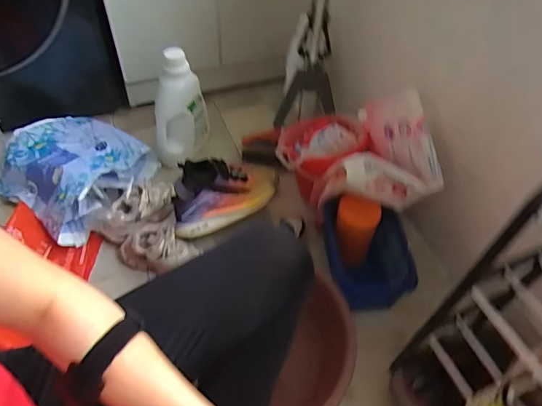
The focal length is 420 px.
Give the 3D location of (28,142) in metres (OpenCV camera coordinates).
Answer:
(-0.588, -0.146, 1.019)

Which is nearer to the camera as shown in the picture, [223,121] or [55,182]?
[55,182]

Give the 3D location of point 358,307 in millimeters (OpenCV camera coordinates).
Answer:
(175, 210, 850)

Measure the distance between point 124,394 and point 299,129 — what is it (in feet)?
2.681

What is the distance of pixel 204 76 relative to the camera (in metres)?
1.331

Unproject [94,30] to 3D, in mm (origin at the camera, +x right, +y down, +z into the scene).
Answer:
(-438, -427, 1035)

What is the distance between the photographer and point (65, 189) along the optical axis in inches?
35.07

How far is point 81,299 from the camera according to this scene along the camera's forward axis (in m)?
0.357

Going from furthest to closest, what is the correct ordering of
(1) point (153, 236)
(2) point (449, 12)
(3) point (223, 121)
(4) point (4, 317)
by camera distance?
(3) point (223, 121)
(1) point (153, 236)
(2) point (449, 12)
(4) point (4, 317)

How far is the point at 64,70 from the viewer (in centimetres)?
114.9

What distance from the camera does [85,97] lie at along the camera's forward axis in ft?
3.976

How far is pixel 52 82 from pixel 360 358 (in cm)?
107.9

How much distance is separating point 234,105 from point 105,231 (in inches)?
26.60

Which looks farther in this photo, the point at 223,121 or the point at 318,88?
the point at 223,121

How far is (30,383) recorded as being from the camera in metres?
0.453

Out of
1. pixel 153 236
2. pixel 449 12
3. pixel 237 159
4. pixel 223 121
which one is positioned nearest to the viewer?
pixel 449 12

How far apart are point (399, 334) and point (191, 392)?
53.0cm

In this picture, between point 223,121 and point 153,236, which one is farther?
point 223,121

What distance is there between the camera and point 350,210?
31.73 inches

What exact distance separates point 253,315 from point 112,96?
933 millimetres

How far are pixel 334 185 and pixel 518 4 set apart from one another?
1.376 feet

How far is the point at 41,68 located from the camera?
3.762 ft

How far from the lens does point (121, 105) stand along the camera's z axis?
48.45 inches
